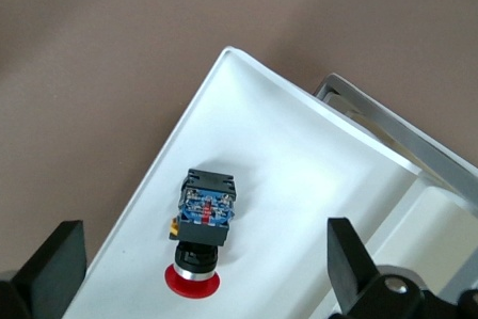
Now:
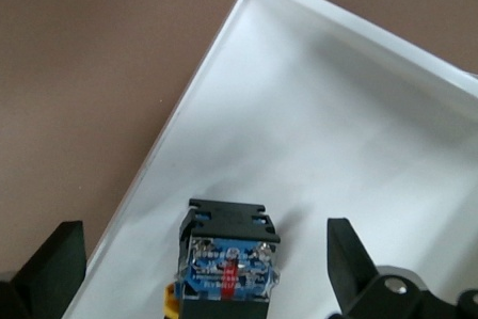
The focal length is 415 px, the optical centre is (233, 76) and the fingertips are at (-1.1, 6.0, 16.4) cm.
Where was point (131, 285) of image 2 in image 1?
[153, 218]
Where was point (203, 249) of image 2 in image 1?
[192, 194]
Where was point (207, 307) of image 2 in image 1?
[193, 228]
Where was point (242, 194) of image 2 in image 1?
[220, 168]
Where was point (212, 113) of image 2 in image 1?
[203, 122]
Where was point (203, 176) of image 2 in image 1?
[196, 157]
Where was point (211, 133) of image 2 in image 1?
[202, 133]
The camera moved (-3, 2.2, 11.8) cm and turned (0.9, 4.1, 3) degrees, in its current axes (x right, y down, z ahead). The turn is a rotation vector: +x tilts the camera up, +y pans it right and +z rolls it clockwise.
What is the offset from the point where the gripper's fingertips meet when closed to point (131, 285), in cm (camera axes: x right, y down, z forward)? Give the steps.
In image 1: (153, 218)
Lens distortion: small
Corrected for the turn = (153, 218) rotated by (-0.9, -4.1, -3) degrees = (129, 233)
Parallax in y = 233 - 285 = -52 px
Pixels from centre = 233 - 76 = 157 px
Depth = (focal length * move down - pixels from centre * move ahead) / parallax = (415 * 2.2 - 157 * 11.8) / (-52) = (913 - 1852.6) / (-52) = -939.6 / (-52) = 18.1 cm
Right of the camera = (x - centre x) * depth / focal length = (131 - 233) * 18.1 / 415 = -4.4 cm
Down from the camera = (y - centre y) * depth / focal length = (285 - 76) * 18.1 / 415 = 9.1 cm
From the fingertips = (right, down, depth) - fingertips = (-4.4, 9.1, 18.1) - (-1.1, 6.0, 16.4) = (-3.3, 3.1, 1.7) cm
If I closed now, would that point be between the fingertips? no
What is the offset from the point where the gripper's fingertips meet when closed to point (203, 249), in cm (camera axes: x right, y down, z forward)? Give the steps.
In image 1: (192, 194)
Lens distortion: small
Corrected for the turn = (192, 194) rotated by (-0.9, -4.1, -3) degrees = (168, 205)
Parallax in y = 205 - 249 = -44 px
Pixels from centre = 205 - 76 = 129 px
Depth = (focal length * move down - pixels from centre * move ahead) / parallax = (415 * 2.2 - 129 * 11.8) / (-44) = (913 - 1522.2) / (-44) = -609.2 / (-44) = 13.8 cm
Right of the camera = (x - centre x) * depth / focal length = (203 - 233) * 13.8 / 415 = -1.0 cm
Down from the camera = (y - centre y) * depth / focal length = (249 - 76) * 13.8 / 415 = 5.8 cm
From the fingertips = (right, down, depth) - fingertips = (-1.0, 5.8, 13.8) - (-1.1, 6.0, 16.4) = (0.1, -0.2, -2.6) cm
If I closed now, would that point be between the fingertips? maybe
